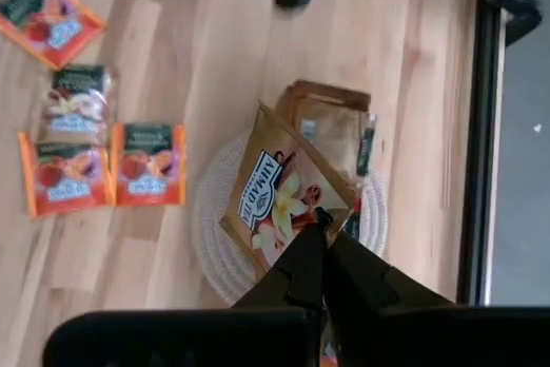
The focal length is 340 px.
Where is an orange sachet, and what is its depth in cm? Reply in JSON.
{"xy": [67, 180], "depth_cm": 29.4}
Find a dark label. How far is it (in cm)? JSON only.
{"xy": [79, 78], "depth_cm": 30.8}
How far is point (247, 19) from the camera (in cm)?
35.6
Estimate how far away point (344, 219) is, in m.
0.100
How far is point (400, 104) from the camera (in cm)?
38.6
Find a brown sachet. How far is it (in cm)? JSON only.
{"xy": [290, 194], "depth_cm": 12.3}
